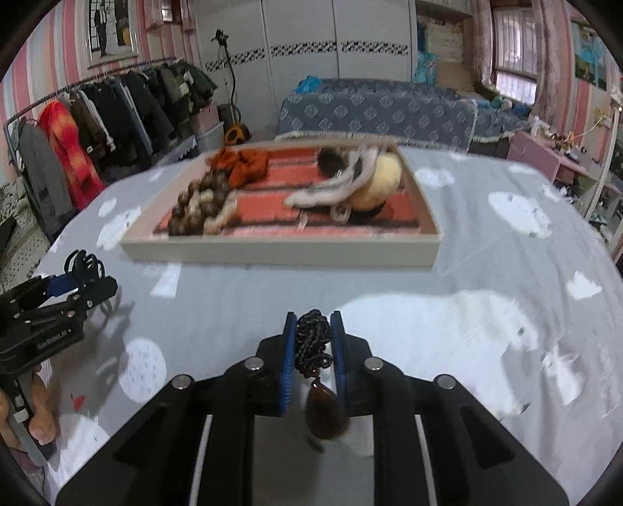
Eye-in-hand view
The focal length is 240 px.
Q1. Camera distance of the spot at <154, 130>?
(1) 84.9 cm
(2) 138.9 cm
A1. (2)

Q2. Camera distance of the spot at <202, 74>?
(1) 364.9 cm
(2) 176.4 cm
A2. (2)

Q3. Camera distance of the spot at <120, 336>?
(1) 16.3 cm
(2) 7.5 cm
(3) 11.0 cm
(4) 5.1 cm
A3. (1)

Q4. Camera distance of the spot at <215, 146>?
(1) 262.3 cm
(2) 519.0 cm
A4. (1)

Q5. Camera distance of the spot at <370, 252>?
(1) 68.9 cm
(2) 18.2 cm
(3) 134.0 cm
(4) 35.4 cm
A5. (2)

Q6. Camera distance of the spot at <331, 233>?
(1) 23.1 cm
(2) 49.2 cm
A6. (1)

